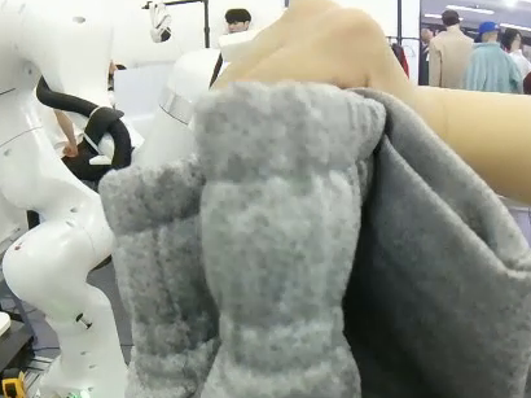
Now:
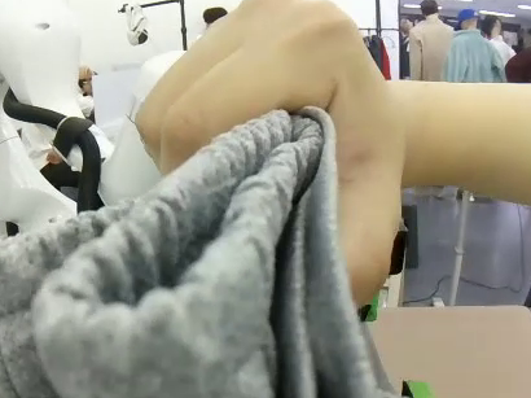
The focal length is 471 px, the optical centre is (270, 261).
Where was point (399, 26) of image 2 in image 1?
[420, 35]
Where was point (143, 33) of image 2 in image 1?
[166, 30]
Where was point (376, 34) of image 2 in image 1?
[396, 42]
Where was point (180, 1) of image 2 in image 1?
[204, 1]
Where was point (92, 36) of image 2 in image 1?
[114, 32]
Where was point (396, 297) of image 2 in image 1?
hidden
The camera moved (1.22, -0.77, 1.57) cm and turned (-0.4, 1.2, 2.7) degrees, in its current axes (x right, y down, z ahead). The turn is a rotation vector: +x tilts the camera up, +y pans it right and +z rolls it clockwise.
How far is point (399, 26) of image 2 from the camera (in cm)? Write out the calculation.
Same point in image 1: (420, 35)
Lens distortion: too large to triangulate
Estimated depth ~ 439.9 cm
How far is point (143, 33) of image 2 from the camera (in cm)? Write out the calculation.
Same point in image 1: (166, 30)
Lens distortion: too large to triangulate
Estimated depth ~ 224.4 cm
